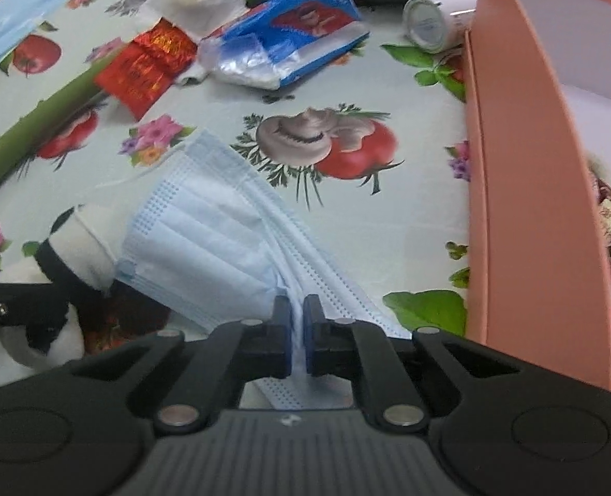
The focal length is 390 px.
The spot at column 509, row 55 lies at roughly 17.9 centimetres from the camera.
The z-distance from the camera to the spot at column 566, row 346 is 9.2 centimetres.
From the lens, the spot at column 368, row 192 is about 24.8 centimetres away.
Relative to the camera, the spot at column 83, row 321 sits at a depth of 20.5 centimetres.
